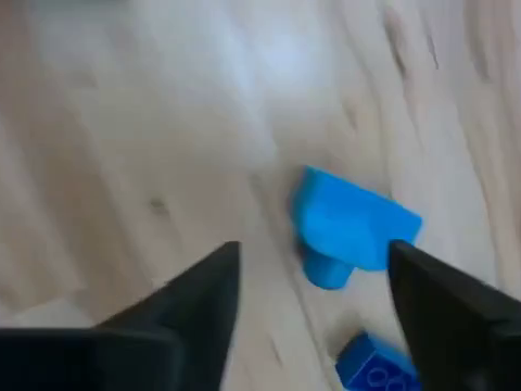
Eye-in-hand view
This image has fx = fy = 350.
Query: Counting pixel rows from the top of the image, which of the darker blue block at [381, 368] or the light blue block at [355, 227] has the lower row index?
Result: the light blue block
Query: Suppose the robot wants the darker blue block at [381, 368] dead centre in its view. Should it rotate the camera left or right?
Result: right
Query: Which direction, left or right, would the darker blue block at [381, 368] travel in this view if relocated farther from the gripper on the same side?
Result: right
